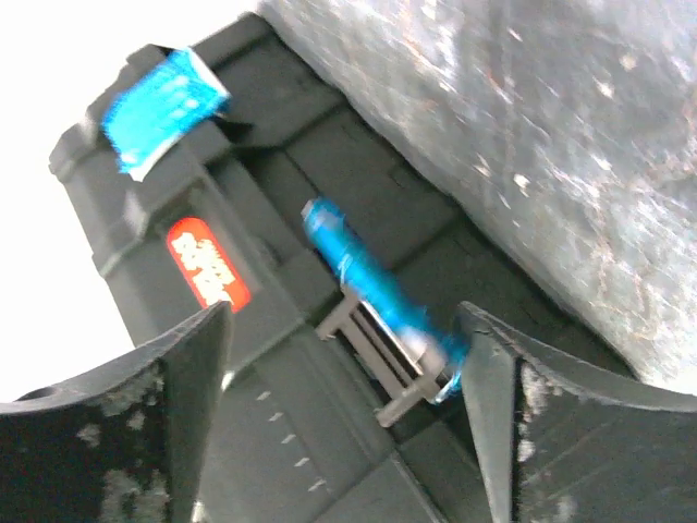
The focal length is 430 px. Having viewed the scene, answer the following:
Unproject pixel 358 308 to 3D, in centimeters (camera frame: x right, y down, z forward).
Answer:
(0.6, 2.2, 20.4)

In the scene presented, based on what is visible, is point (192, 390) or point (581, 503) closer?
point (581, 503)

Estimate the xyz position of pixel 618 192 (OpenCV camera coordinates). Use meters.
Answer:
(0.086, -0.023, 0.134)

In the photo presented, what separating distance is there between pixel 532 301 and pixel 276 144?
6.98 inches

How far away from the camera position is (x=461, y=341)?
0.477 feet

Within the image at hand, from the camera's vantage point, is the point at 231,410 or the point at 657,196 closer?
the point at 657,196

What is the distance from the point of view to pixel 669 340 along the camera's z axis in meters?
0.16

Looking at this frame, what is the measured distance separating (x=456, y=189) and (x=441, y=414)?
0.12 m

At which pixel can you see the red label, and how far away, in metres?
(209,262), 0.238 metres

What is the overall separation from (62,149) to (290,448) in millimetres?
267

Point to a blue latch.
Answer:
[376, 294]

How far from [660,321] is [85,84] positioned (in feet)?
1.69

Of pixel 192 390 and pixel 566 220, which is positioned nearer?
pixel 192 390

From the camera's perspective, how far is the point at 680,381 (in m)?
0.17

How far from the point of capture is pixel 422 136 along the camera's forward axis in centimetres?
23.3

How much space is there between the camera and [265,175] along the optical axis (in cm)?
26.1

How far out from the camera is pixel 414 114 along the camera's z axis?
225 millimetres

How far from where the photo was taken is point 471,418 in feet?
0.44

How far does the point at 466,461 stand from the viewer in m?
0.17
